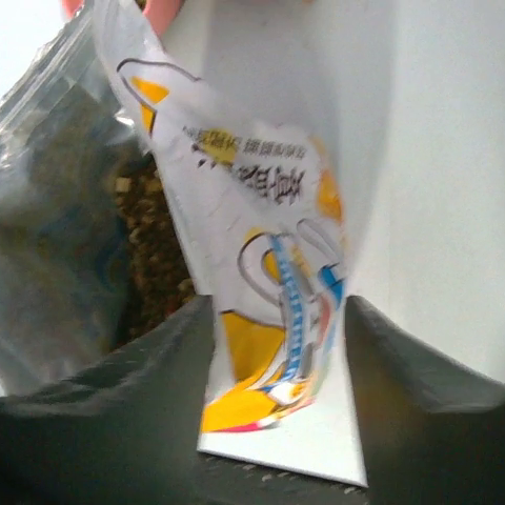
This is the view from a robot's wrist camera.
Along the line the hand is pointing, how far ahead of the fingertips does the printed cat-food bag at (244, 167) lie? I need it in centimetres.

12.1 centimetres.

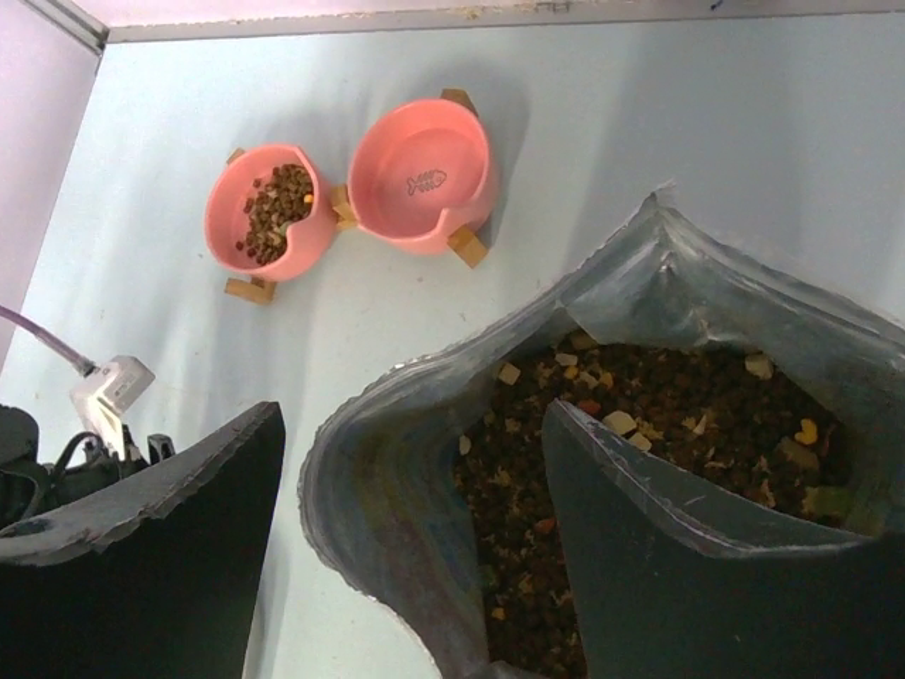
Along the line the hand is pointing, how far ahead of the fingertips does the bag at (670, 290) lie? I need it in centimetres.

7.9 centimetres.

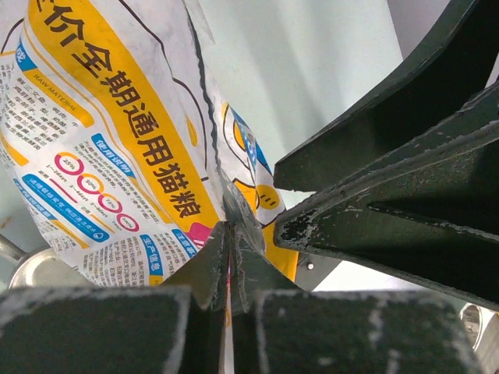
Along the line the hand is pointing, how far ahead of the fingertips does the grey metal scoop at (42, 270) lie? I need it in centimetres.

7.5 centimetres.

